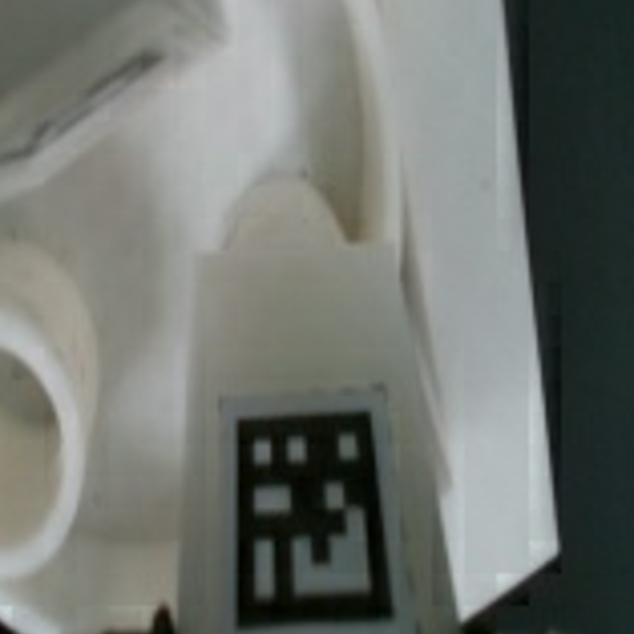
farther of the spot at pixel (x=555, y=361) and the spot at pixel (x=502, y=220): the spot at pixel (x=555, y=361)
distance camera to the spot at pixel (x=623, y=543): 18.1 cm
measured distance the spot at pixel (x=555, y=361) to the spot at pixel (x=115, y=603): 11.1 cm
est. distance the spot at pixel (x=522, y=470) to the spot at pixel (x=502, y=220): 3.2 cm
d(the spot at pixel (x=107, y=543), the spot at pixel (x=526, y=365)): 9.3 cm
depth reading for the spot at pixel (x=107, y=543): 14.2 cm
